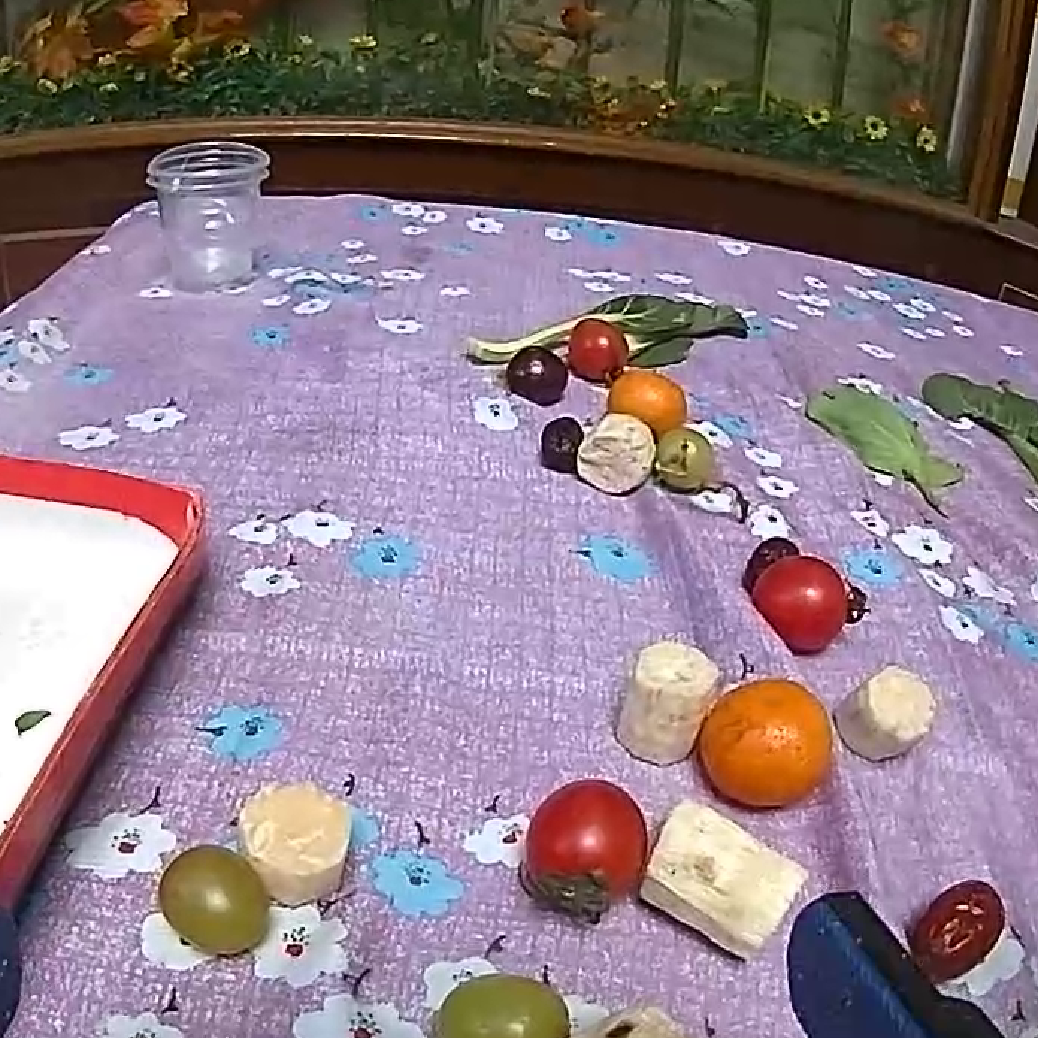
the red tomato at x=581, y=859 width across - 28 mm
further back: the green grape at x=499, y=1022 or the orange at x=763, y=744 - The orange
